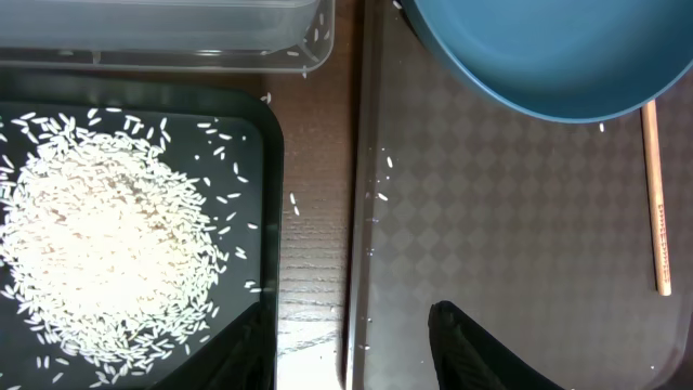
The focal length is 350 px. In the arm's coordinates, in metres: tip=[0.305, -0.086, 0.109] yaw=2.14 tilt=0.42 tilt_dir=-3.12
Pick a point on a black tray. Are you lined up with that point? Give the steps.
Black tray: at (49, 93)
Going straight down, the gripper lands at: (302, 231)
Offset right in the picture ≈ -0.126 m
Offset up in the picture ≈ 0.074 m
Picture right, in the arm's axes = (cos(yaw), sin(yaw)) = (cos(2.14), sin(2.14)) = (-0.539, 0.842)
Picture up, in the arm's axes = (-sin(yaw), cos(yaw)) = (-0.842, -0.539)
Move = offset right * picture right + offset up * picture up = -0.126 * (-0.539, 0.842) + 0.074 * (-0.842, -0.539) = (0.006, -0.146) m
New position = tip + move = (0.305, -0.086) + (0.006, -0.146) = (0.311, -0.232) m
Distance to move = sqrt(0.006^2 + (-0.146)^2) = 0.146 m
Lined up (within 0.02 m)? 0.146 >= 0.02, so no
